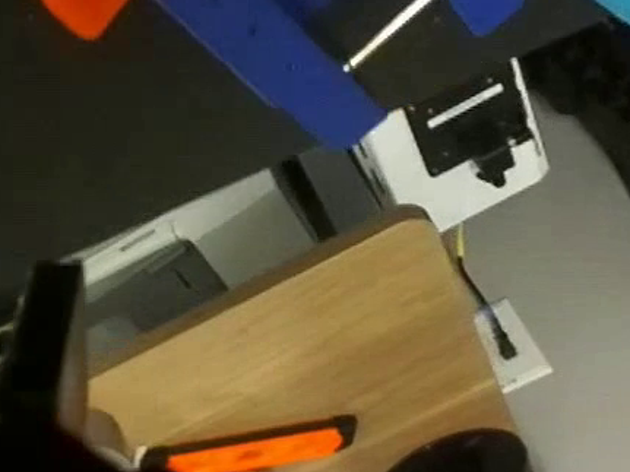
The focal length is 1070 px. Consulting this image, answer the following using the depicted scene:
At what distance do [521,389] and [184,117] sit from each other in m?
1.102

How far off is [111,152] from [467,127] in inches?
33.22

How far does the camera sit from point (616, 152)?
1.534 meters

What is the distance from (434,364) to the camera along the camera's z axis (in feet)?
3.583

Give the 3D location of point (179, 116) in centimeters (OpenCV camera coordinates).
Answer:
(-6.3, -5.5, 48.3)

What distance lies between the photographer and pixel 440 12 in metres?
0.491

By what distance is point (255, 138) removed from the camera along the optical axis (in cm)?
50.7

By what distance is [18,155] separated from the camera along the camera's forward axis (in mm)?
469

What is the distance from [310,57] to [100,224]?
14.1cm

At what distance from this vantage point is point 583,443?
4.758 ft

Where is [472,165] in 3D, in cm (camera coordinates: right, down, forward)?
(18.9, -8.5, 132.6)

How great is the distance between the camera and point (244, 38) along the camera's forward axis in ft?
1.381

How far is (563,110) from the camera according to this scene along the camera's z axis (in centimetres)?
163.8

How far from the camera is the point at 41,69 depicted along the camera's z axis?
1.455 feet

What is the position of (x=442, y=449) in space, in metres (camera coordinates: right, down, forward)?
(0.137, 0.236, 1.195)

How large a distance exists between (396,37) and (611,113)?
1.015m
